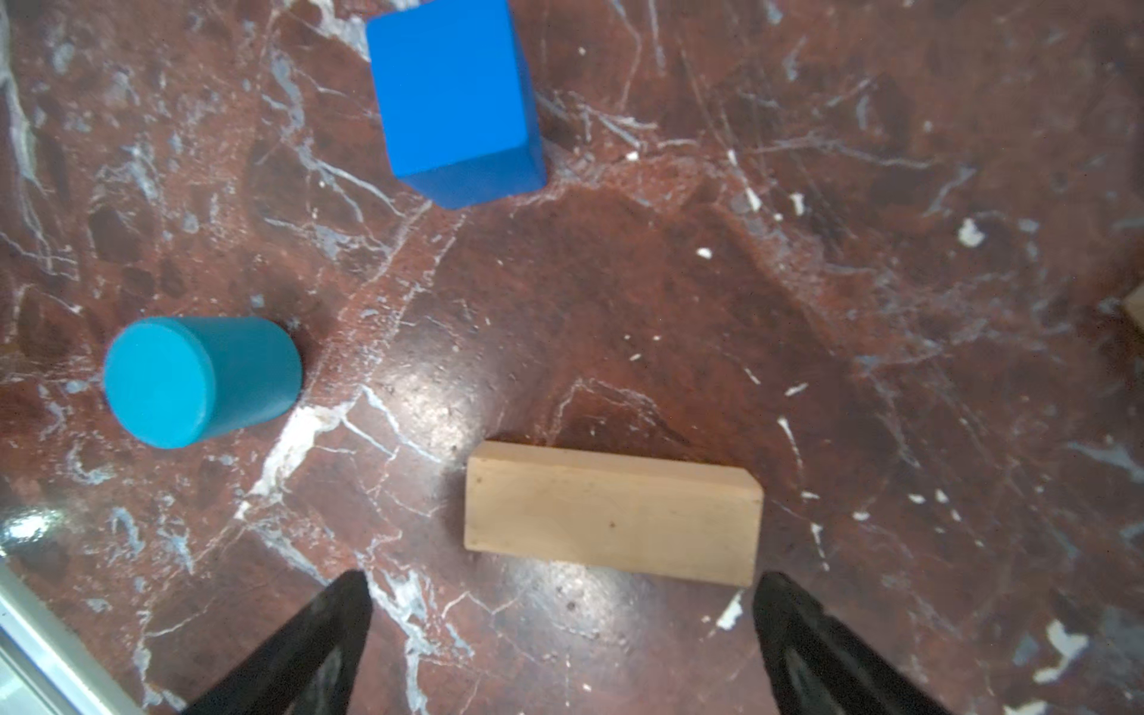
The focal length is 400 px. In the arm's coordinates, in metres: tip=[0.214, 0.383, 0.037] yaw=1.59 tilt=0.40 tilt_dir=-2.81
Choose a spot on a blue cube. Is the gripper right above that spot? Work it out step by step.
Blue cube: pixel (450, 68)
Spot straight below the gripper: (559, 560)
Error right in the picture ≈ -0.020 m
Error up in the picture ≈ 0.106 m
Picture right, in the arm's axes = (cos(yaw), sin(yaw)) = (cos(1.59), sin(1.59)) = (-0.019, 1.000)
Picture up, in the arm's axes = (-sin(yaw), cos(yaw)) = (-1.000, -0.019)
Move = error right · picture right + error up · picture up = -0.020 · (-0.019, 1.000) + 0.106 · (-1.000, -0.019) = (-0.106, -0.022) m
New position = tip + move = (0.214, 0.383) + (-0.106, -0.022) = (0.108, 0.361) m
Distance to move = √((-0.106)² + (-0.022)²) = 0.108 m
Lined up (within 0.02 m)? 0.108 ≥ 0.02, so no
